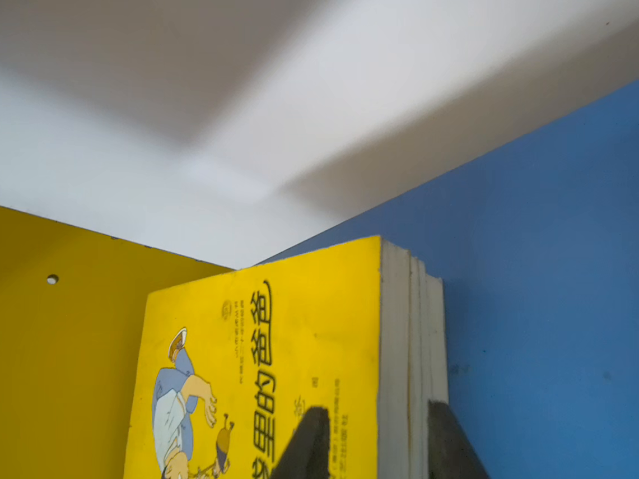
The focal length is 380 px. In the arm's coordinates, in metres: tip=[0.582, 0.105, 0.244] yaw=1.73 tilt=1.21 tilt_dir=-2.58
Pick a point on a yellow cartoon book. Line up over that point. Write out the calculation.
Yellow cartoon book: at (259, 377)
Going straight down, the gripper lands at: (516, 436)
Offset right in the image: about -0.079 m
Offset up in the image: about 0.022 m
Image right, in the arm's axes = (cos(yaw), sin(yaw)) = (cos(1.73), sin(1.73)) = (-0.159, 0.987)
Image up, in the arm's axes = (-sin(yaw), cos(yaw)) = (-0.987, -0.159)
Move = offset right * image right + offset up * image up = -0.079 * (-0.159, 0.987) + 0.022 * (-0.987, -0.159) = (-0.009, -0.081) m
New position = tip + move = (0.582, 0.105) + (-0.009, -0.081) = (0.573, 0.024) m
Distance to move = sqrt((-0.009)^2 + (-0.081)^2) = 0.081 m
Already lined up (within 0.02 m)? 0.081 >= 0.02, so no
